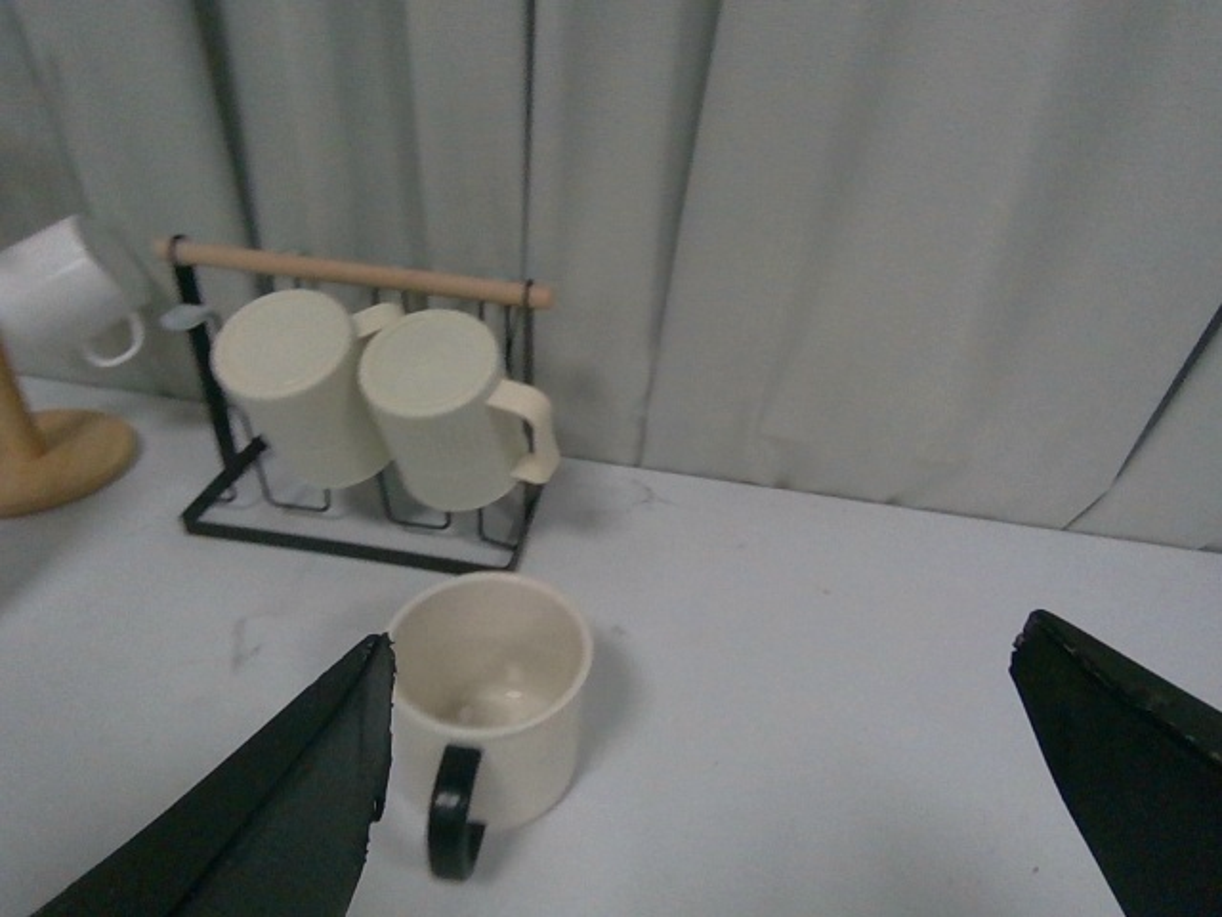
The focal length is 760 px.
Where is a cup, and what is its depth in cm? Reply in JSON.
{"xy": [493, 650], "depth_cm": 41.3}
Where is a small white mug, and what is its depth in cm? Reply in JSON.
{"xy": [287, 354], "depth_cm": 39.8}
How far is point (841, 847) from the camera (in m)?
0.365
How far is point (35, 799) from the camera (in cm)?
35.3
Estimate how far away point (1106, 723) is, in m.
0.082
